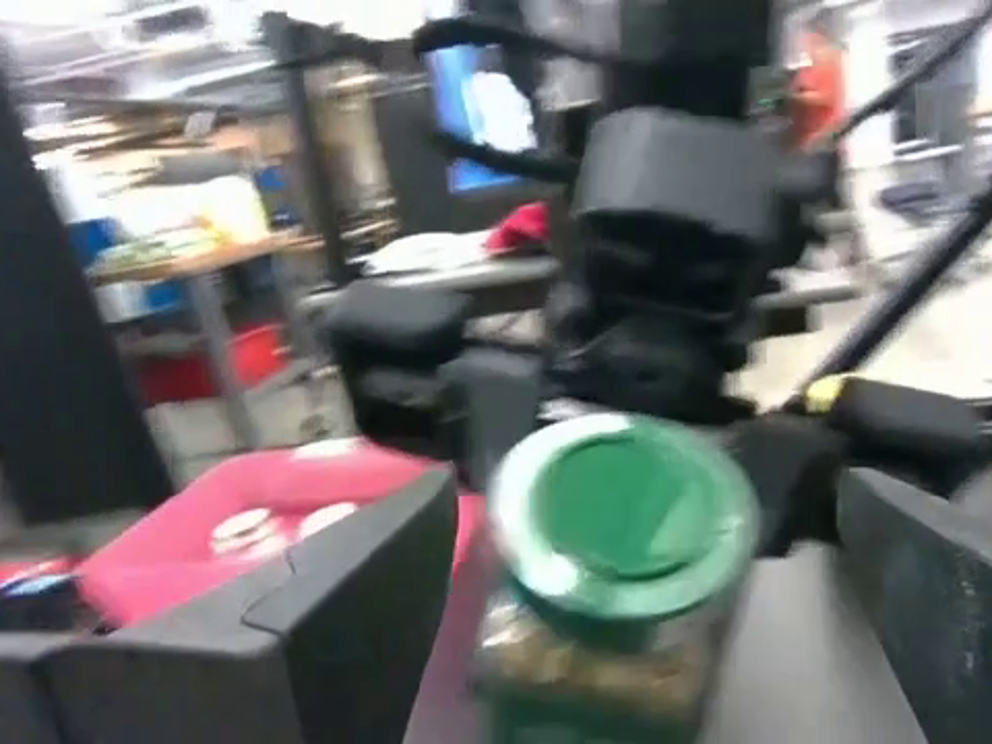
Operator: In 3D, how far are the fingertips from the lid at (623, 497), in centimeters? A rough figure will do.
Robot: 1 cm.
